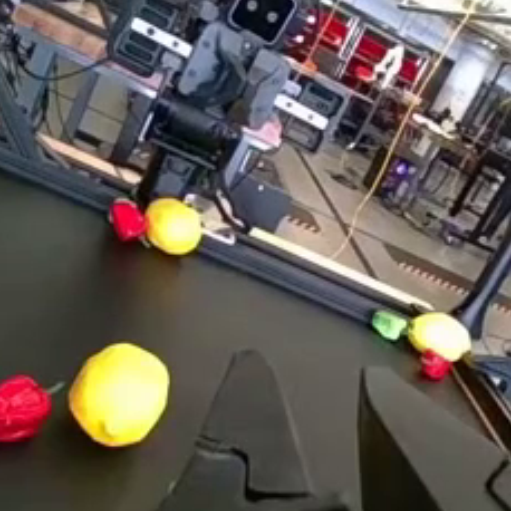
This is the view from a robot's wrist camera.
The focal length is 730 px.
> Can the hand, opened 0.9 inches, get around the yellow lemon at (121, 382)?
No.
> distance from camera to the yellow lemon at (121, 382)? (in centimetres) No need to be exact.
38 centimetres.
